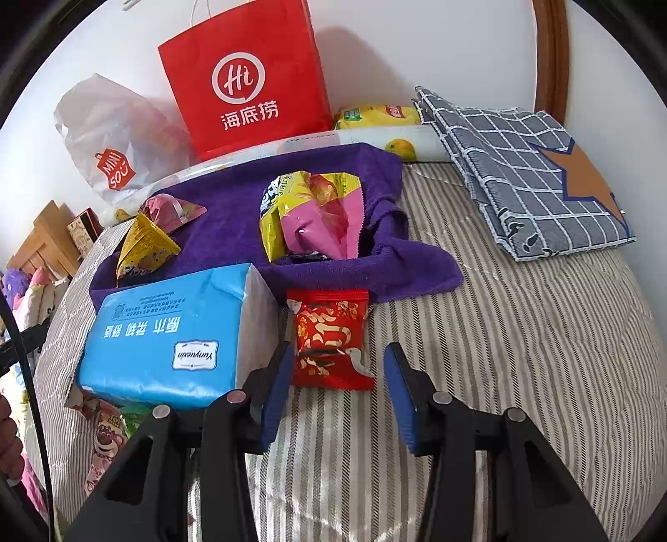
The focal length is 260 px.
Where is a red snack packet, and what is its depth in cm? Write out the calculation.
Position in the image: (329, 319)
Opposite edges: (327, 290), (334, 388)
Apparent size = sqrt((334 - 327)**2 + (388 - 290)**2) = 98 px
Physical size ~ 6.3 cm
Distance = focal length * physical size / apparent size = 260 * 6.3 / 98 = 16.7 cm
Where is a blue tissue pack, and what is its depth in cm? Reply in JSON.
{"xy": [181, 341], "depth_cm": 11.3}
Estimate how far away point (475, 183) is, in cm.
22.1
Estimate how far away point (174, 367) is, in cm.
10.5
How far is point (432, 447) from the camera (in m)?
0.062
